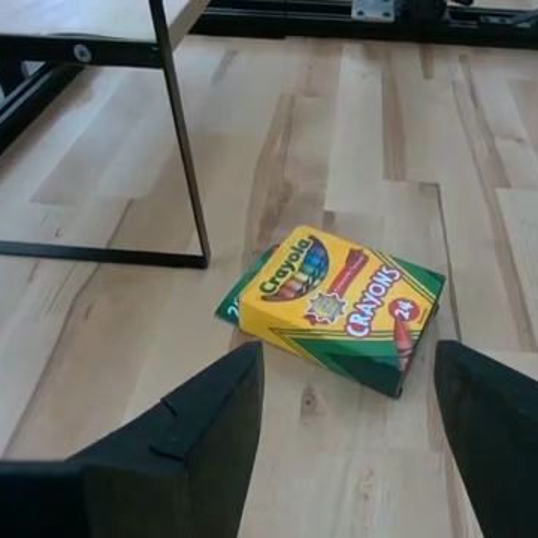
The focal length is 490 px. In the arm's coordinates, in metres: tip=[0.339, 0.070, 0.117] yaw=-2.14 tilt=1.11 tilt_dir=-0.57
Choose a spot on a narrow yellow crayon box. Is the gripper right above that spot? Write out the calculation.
Narrow yellow crayon box: pixel (338, 301)
Where the gripper would land: (329, 536)
Error right in the picture ≈ 0.007 m
Error up in the picture ≈ 0.110 m
Picture right, in the arm's axes = (cos(yaw), sin(yaw)) = (cos(-2.14), sin(-2.14)) = (-0.539, -0.842)
Picture up, in the arm's axes = (-sin(yaw), cos(yaw)) = (0.842, -0.539)
Move = error right × picture right + error up × picture up = 0.007 × (-0.539, -0.842) + 0.110 × (0.842, -0.539) = (0.089, -0.065) m
Target = tip + move = (0.339, 0.070) + (0.089, -0.065) = (0.428, 0.005) m
Distance to move = √(0.089² + (-0.065)²) = 0.110 m
Lined up (within 0.02 m)? 0.110 ≥ 0.02, so no
